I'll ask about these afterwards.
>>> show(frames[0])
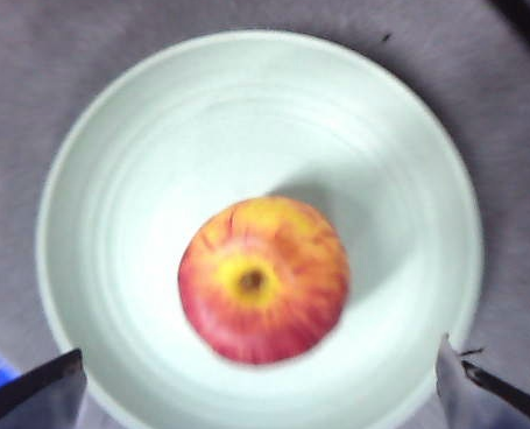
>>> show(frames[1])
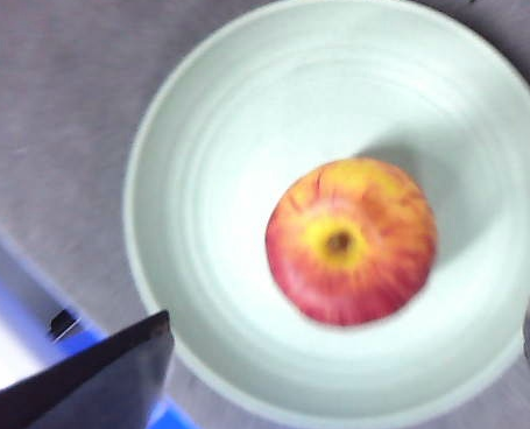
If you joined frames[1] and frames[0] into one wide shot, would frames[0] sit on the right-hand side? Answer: yes
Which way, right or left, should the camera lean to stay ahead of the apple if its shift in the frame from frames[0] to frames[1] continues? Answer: right
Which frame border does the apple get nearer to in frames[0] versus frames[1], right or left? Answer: left
